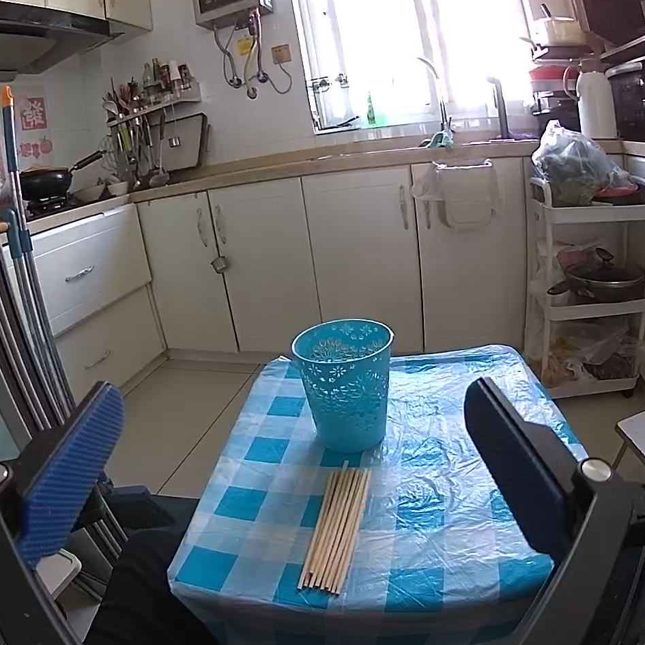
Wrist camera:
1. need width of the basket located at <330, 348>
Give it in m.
roughly 0.111 metres
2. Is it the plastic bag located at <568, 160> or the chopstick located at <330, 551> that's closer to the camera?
Closer: the chopstick
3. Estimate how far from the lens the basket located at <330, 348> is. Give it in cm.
Maybe 60.2 centimetres.
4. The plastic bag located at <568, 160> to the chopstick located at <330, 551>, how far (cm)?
roughly 102.5 centimetres
